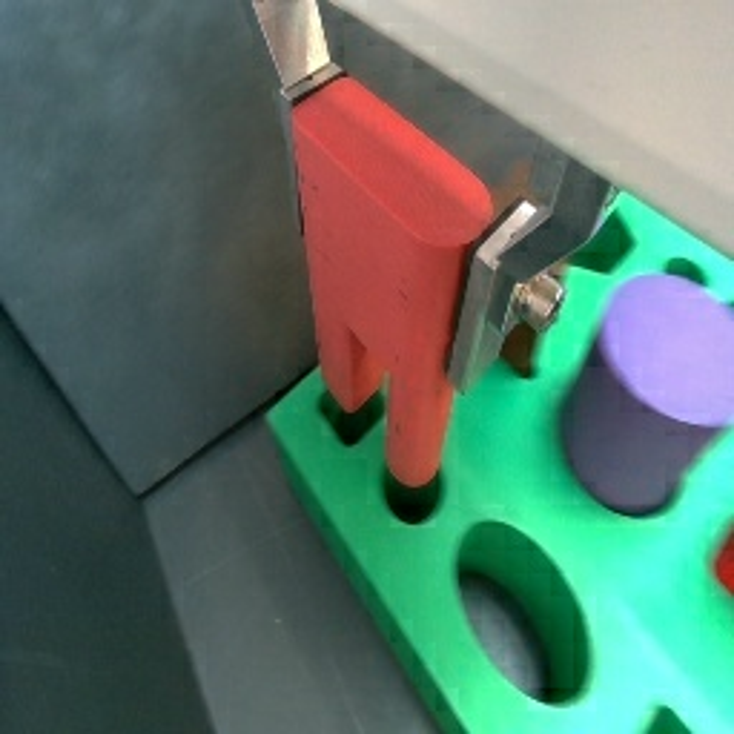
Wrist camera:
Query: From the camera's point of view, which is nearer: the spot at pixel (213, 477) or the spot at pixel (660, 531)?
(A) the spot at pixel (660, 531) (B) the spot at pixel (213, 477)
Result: A
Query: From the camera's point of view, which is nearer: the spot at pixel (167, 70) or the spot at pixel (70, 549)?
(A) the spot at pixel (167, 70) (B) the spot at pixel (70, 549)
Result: B
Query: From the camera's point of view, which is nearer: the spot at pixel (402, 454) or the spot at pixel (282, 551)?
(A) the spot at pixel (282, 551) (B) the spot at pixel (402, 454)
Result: B
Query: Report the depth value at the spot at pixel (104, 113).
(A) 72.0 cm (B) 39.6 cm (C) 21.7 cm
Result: C
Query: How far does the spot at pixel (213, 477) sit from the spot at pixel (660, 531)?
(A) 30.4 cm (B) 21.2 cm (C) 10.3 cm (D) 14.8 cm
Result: B
